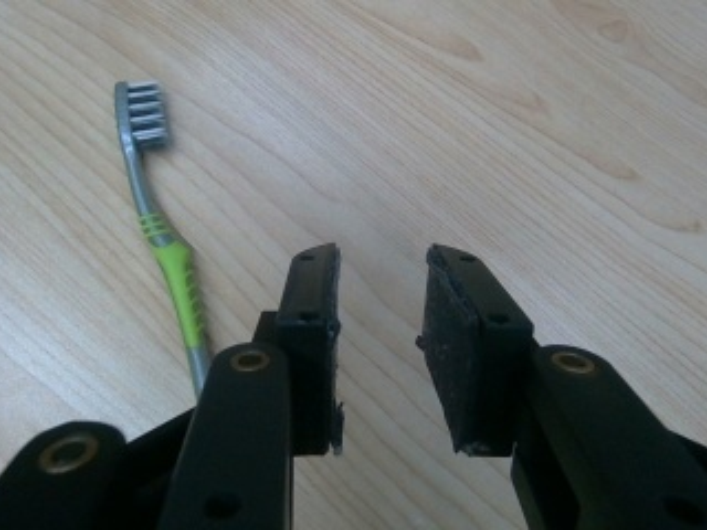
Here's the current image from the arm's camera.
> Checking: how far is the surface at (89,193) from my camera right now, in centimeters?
From the lens, the surface at (89,193) is about 17.5 centimetres away.
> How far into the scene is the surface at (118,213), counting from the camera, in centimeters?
Looking through the camera, the surface at (118,213) is about 17.4 centimetres away.
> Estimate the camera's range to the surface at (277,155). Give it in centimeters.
The range from the camera to the surface at (277,155) is 18.9 centimetres.
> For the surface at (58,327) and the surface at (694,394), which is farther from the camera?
Seen from the camera, of the surface at (58,327) and the surface at (694,394) the further one is the surface at (694,394).
